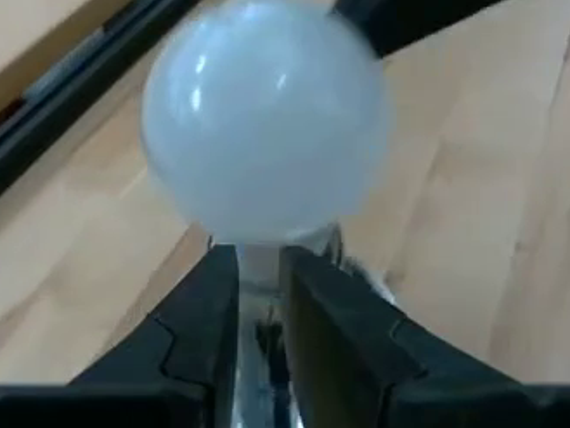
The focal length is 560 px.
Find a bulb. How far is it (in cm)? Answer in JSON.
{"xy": [265, 104], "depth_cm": 11.1}
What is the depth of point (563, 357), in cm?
21.1
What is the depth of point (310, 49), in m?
0.115
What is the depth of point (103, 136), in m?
0.326
